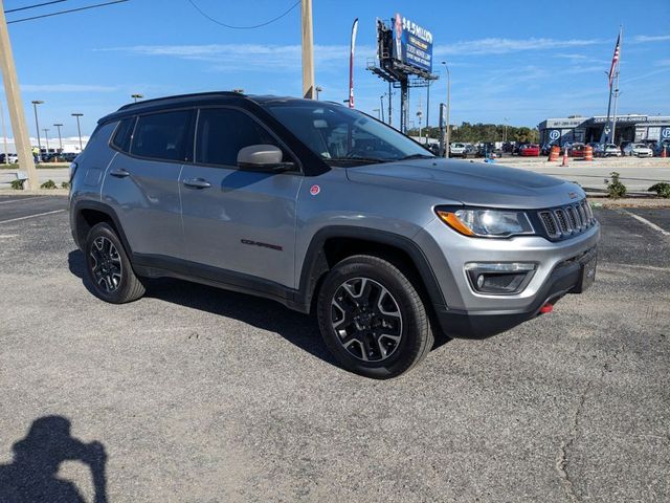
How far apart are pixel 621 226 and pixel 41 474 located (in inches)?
348

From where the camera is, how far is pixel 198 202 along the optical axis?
4086 mm

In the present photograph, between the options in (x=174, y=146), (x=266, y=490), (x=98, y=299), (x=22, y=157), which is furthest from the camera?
(x=22, y=157)

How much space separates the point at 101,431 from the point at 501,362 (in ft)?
8.20

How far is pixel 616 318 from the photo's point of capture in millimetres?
4457

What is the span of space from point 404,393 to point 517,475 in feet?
2.96

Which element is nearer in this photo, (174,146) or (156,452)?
(156,452)

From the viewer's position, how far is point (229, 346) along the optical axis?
158 inches

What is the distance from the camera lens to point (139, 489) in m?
2.41

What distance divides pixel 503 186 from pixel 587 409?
53.1 inches

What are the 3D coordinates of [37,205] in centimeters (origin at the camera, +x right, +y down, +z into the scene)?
(-771, -118, 1398)

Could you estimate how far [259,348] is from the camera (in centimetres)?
396

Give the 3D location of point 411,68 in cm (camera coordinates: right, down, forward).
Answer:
(860, -2041, 6034)

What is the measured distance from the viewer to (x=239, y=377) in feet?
11.5

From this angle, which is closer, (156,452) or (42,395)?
(156,452)

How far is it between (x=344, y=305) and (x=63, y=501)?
181cm

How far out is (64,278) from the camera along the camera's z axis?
243 inches

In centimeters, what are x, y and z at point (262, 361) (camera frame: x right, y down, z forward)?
(-50, 76, 374)

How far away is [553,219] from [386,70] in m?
59.3

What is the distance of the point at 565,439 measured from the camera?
8.93 feet

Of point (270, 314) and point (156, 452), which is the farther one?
point (270, 314)

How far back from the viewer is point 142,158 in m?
4.61

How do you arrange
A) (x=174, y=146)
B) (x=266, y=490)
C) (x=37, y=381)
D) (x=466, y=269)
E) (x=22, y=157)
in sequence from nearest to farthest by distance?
1. (x=266, y=490)
2. (x=466, y=269)
3. (x=37, y=381)
4. (x=174, y=146)
5. (x=22, y=157)
